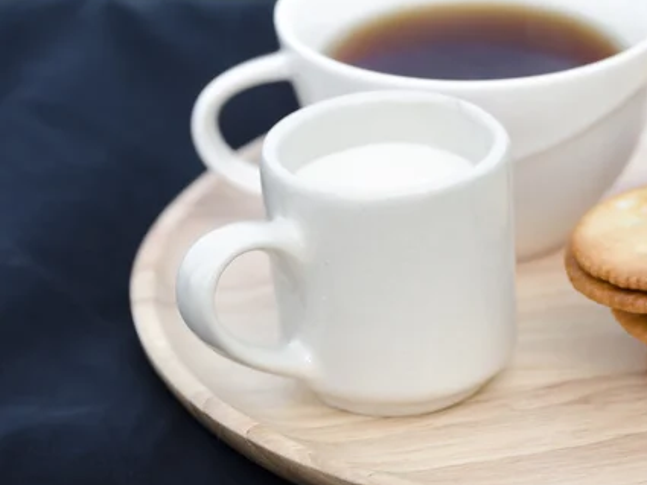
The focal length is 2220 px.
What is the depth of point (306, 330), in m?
0.431
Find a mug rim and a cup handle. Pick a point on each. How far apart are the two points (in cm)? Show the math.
Mug rim: pixel (480, 84), depth ≈ 45.8 cm
Cup handle: pixel (207, 282), depth ≈ 41.6 cm
Gap across the image ≈ 6.5 cm
Depth gap = 45.8 - 41.6 = 4.2 cm
Distance = sqrt(gap across the image^2 + depth gap^2) = sqrt(6.5^2 + 4.2^2) = 7.7 cm
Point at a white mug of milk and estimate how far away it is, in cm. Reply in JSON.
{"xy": [375, 253], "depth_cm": 41.7}
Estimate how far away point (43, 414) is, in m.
0.460
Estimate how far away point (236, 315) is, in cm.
48.1
